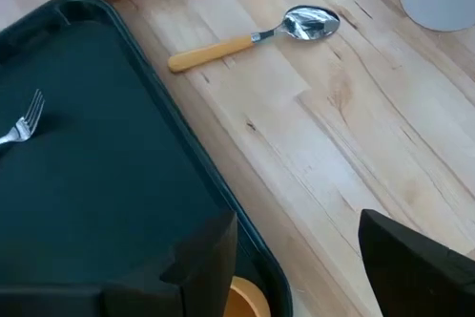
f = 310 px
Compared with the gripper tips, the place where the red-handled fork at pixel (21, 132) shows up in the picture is higher.
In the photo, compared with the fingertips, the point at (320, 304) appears lower.
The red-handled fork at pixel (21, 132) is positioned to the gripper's left.
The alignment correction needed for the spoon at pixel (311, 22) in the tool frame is 3.6 centimeters to the right and 8.8 centimeters up.
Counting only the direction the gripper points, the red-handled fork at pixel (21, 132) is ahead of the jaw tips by 23.3 centimeters.
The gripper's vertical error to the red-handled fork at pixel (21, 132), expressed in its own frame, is 2.3 centimeters down.
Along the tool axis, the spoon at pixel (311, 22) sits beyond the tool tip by 27.3 centimeters.
